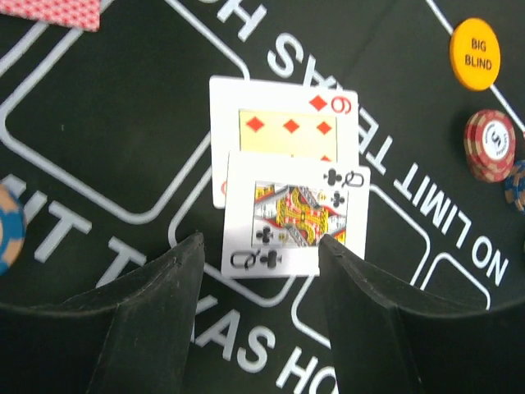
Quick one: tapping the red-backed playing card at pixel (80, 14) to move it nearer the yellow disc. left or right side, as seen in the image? Left
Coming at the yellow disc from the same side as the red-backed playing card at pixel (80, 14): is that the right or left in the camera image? Left
